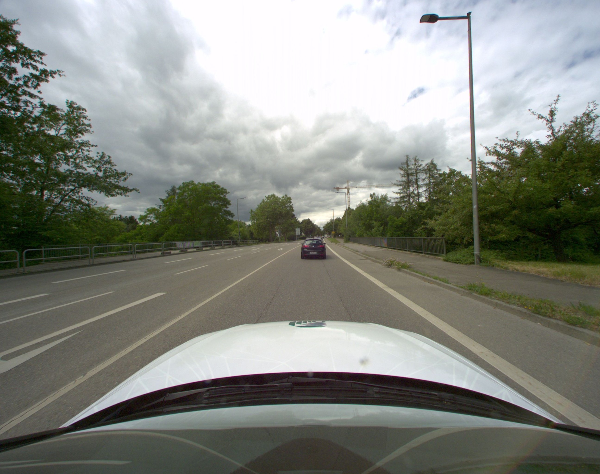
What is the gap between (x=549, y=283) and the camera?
5912 millimetres

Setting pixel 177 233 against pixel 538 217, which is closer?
pixel 538 217

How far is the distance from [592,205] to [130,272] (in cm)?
1907

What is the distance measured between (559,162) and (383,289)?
8.20 metres

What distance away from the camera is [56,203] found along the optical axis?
19.6 meters

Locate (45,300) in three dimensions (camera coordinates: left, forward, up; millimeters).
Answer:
(6584, 5704, -1623)

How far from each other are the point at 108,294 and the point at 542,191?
49.8 ft

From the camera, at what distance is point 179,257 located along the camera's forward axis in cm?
1789

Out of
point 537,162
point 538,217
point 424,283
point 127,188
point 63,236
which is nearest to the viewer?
point 424,283

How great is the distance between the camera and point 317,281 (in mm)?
7657

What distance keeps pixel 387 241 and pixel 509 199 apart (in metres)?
10.5

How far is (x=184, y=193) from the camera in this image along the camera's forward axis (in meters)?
36.5

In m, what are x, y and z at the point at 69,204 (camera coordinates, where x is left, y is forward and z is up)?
(21.67, 20.70, 2.85)

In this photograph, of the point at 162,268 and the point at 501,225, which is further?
the point at 162,268

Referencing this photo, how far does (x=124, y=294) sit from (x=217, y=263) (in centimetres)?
719

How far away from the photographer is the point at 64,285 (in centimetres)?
756

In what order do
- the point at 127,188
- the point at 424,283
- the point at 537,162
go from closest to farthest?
the point at 424,283
the point at 537,162
the point at 127,188

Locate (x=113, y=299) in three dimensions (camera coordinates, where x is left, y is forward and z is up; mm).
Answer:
(4850, 5700, -1607)

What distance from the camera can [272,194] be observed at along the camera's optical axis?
6800 cm

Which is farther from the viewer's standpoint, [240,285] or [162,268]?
[162,268]

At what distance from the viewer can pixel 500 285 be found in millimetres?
5847

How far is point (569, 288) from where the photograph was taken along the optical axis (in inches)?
213

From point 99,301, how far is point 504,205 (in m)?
14.5
